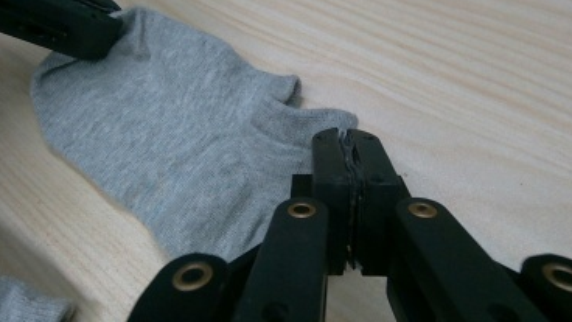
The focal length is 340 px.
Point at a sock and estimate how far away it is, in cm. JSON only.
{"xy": [179, 125], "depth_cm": 13.7}
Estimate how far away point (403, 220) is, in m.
0.065
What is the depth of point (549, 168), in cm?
12.5
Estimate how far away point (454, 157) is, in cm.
13.0
